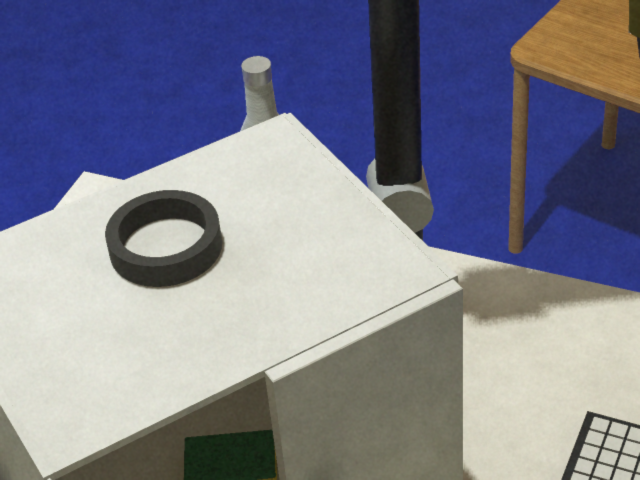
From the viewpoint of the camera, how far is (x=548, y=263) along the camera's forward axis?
8.800 feet

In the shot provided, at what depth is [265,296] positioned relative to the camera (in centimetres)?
116.3

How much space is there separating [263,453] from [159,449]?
0.119 meters

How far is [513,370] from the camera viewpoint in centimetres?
150.1

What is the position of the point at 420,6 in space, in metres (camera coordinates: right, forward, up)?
(0.243, 3.375, 0.565)

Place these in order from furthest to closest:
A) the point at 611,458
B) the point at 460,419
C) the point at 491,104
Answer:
the point at 491,104
the point at 611,458
the point at 460,419

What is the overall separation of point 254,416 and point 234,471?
0.317 feet

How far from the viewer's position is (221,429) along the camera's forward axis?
1.455m

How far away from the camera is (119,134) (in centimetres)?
307.9

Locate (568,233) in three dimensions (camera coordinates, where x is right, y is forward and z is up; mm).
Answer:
(488, 2741, 13)

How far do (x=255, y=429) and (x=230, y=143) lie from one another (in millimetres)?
318

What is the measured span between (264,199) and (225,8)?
7.363 feet

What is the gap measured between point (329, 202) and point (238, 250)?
0.098 meters

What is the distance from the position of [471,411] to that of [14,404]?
1.793 feet

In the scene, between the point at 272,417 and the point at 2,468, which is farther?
the point at 2,468

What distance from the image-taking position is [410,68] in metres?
1.345

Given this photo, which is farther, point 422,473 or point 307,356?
point 422,473

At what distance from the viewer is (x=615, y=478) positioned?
4.479 ft

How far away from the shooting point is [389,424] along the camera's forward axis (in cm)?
120.9

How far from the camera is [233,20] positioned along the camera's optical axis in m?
3.386

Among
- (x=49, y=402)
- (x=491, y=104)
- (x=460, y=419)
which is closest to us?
(x=49, y=402)

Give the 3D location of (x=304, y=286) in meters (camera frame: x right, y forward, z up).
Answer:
(-0.013, 1.168, -0.039)
